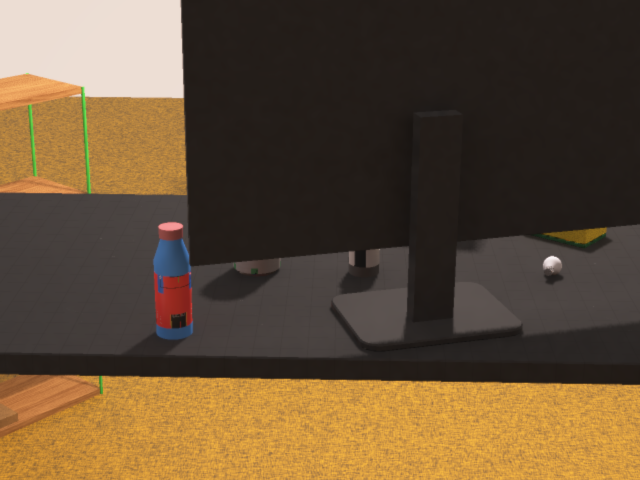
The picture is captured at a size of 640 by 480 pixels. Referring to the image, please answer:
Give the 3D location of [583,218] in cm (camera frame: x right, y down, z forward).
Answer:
(34.9, -2.8, 158.9)

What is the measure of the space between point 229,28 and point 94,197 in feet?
2.462

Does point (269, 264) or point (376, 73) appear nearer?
point (376, 73)

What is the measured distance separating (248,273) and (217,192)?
0.953 ft

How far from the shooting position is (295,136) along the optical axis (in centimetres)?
144.0

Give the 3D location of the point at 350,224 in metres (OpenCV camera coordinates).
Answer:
(0.038, -0.019, 1.498)

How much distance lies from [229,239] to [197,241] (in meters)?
0.039

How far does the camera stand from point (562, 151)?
1.547 m

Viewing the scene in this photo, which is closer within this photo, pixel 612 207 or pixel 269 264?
pixel 612 207

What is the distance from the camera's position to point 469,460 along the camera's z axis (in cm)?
278.2

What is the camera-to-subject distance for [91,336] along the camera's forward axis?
151.6 centimetres

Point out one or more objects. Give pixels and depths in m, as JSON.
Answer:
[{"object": "bottle", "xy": [172, 284], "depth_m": 1.483}, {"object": "monitor", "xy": [407, 140], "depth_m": 1.482}]

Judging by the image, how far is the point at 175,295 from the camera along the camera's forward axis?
1.489 m

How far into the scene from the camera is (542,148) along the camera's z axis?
5.043 feet

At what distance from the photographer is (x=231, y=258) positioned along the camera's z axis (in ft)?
4.821

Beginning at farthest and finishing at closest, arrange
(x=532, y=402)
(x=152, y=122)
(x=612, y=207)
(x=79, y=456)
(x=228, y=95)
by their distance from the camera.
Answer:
(x=152, y=122) → (x=532, y=402) → (x=79, y=456) → (x=612, y=207) → (x=228, y=95)

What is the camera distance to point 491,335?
151.4 centimetres

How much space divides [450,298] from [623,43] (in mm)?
390
